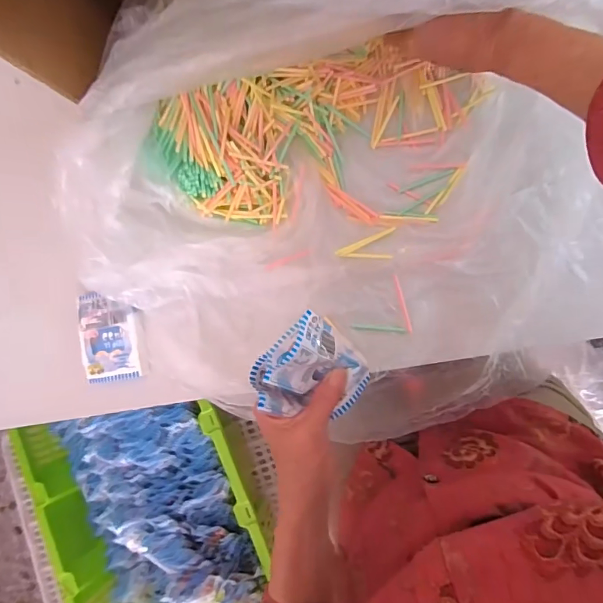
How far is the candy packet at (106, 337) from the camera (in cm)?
47.6
